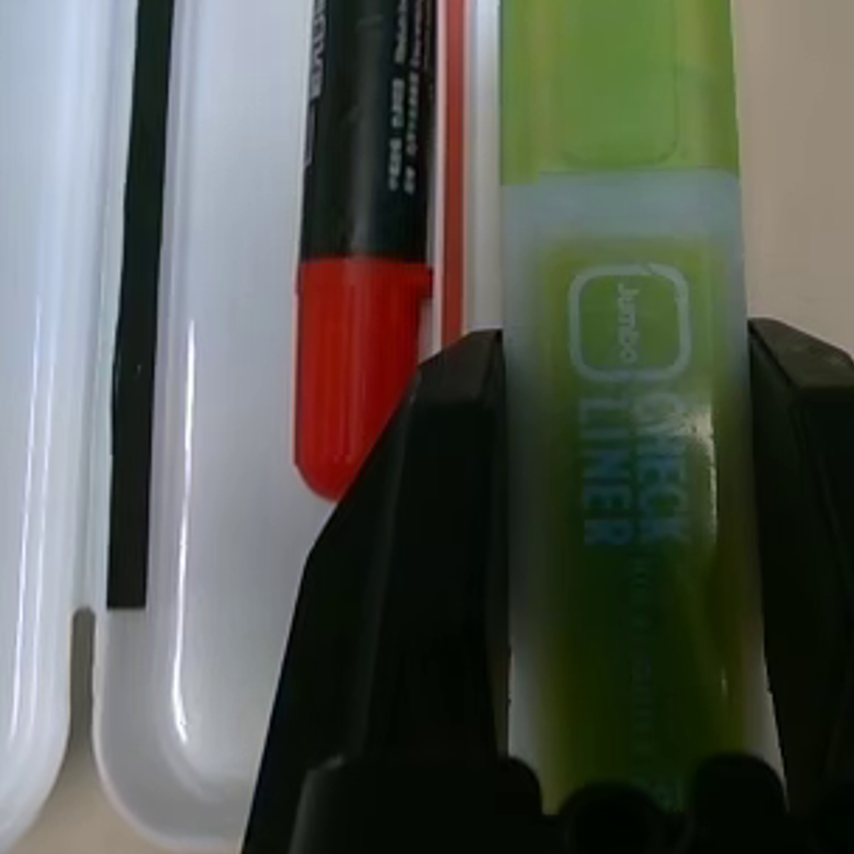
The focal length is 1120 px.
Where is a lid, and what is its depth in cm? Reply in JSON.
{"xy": [616, 32], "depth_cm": 11.1}
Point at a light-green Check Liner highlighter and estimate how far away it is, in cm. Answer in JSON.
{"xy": [625, 279], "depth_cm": 10.6}
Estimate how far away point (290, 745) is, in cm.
7.2
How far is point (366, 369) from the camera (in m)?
0.149
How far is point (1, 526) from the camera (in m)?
0.146
